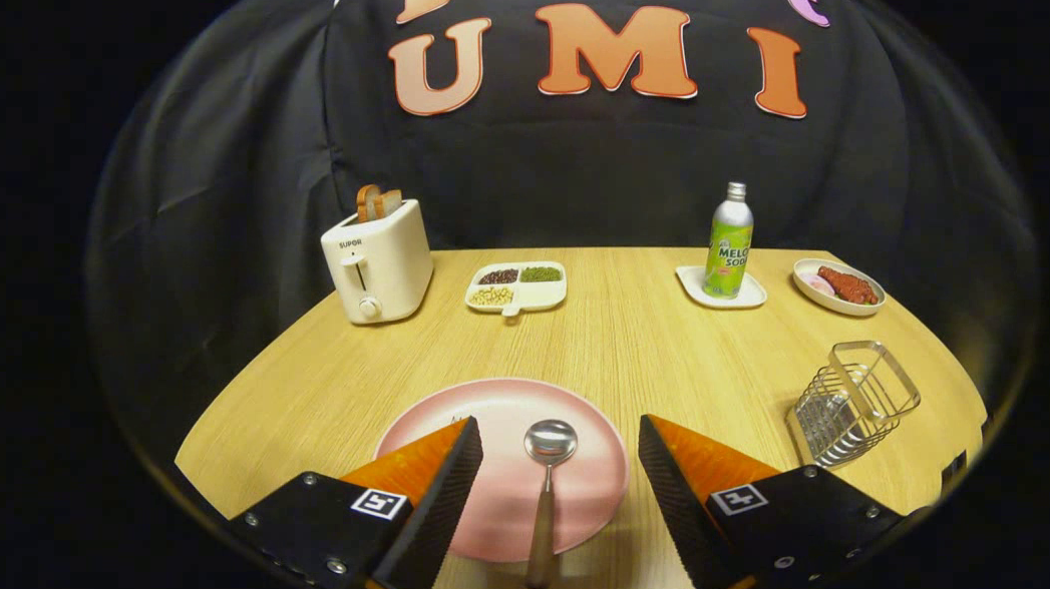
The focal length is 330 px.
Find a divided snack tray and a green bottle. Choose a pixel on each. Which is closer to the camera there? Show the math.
Divided snack tray: at (536, 297), depth ≈ 48.3 cm
Green bottle: at (732, 218), depth ≈ 39.8 cm
Comparison: 39.8 < 48.3
Answer: green bottle
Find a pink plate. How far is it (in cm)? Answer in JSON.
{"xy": [508, 402], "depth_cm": 29.5}
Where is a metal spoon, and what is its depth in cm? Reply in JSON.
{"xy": [549, 437], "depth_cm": 24.5}
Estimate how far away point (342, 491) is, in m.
0.061
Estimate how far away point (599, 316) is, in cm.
45.0
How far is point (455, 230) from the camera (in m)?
0.853
